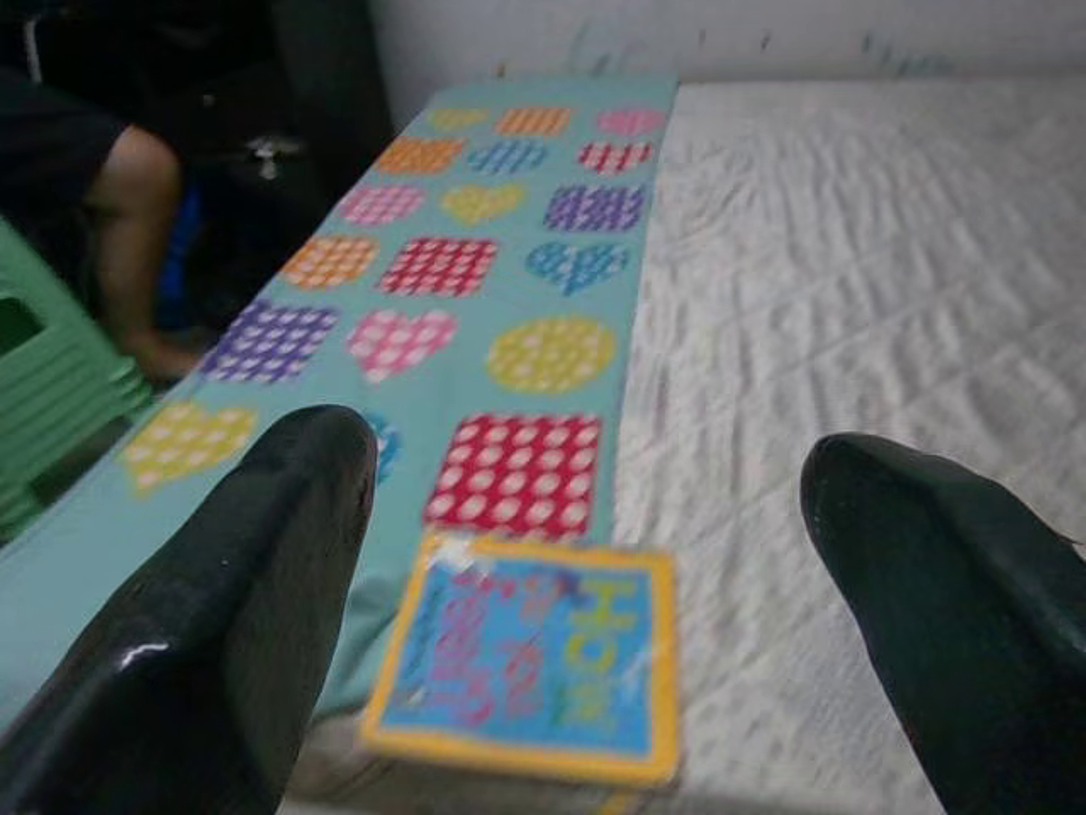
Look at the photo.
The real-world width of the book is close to 19.3 centimeters.
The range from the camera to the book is 45.6 centimeters.
